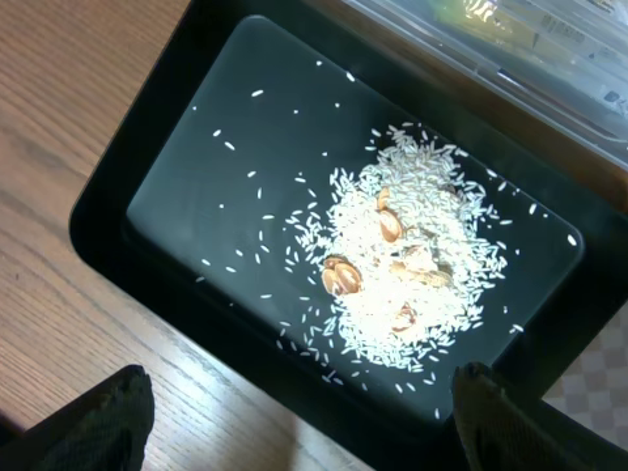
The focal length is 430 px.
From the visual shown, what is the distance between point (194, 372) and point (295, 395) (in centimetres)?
8.1

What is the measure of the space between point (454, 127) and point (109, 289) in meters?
0.246

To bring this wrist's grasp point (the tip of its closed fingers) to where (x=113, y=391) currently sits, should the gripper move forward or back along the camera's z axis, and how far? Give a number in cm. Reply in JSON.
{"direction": "back", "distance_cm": 1.7}

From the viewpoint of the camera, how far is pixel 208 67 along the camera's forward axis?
0.262 meters

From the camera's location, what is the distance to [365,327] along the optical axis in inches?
10.60

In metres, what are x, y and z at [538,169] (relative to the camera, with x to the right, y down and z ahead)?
(0.118, -0.035, 0.226)

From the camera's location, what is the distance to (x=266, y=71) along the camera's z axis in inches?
10.21

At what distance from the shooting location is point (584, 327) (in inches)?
9.02

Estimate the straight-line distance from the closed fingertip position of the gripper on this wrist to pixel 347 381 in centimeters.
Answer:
19.4

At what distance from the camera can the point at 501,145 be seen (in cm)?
22.8

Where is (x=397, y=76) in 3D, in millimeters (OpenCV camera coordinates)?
(45, -86, 232)

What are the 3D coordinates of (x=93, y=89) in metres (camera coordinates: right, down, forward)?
(-0.146, -0.096, 0.274)

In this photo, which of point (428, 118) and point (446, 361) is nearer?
point (428, 118)

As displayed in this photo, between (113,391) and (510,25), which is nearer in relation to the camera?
(113,391)

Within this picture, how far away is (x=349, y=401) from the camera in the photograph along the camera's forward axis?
0.276 meters

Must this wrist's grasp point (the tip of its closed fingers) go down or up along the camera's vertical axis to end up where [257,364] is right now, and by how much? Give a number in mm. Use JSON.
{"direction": "down", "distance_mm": 45}

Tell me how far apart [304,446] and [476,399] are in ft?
0.767

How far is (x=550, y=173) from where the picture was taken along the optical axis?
222 millimetres

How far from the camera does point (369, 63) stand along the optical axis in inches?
9.28

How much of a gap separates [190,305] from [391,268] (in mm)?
130

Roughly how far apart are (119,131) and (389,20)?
0.539ft

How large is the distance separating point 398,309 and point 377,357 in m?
0.036

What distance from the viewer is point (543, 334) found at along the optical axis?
254 mm

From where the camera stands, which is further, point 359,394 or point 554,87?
point 359,394

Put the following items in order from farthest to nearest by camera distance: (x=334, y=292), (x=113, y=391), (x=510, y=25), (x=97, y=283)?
(x=97, y=283), (x=334, y=292), (x=510, y=25), (x=113, y=391)

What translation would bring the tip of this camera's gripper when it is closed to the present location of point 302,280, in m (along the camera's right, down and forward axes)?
(-0.003, -0.005, 0.176)

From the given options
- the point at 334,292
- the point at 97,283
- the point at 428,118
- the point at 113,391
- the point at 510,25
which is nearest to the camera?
the point at 113,391
